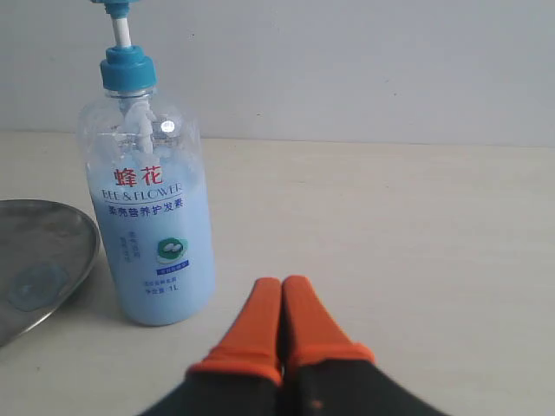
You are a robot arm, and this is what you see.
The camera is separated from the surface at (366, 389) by 3 inches.
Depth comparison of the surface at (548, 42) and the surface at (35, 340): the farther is the surface at (548, 42).
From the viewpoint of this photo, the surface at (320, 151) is 26 inches away.
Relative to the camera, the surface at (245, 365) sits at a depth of 3 inches.
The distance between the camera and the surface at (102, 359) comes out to 13 inches.
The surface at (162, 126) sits 12 inches from the camera.
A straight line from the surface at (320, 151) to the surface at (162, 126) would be 16 inches long.
